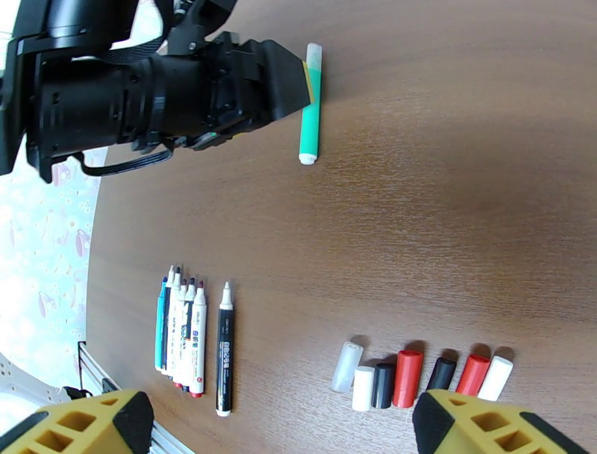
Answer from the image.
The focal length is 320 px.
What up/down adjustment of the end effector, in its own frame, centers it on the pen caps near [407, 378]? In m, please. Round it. down 0.07 m
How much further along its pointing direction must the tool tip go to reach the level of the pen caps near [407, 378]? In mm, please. about 69 mm
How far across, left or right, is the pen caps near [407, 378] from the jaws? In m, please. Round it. right 0.07 m
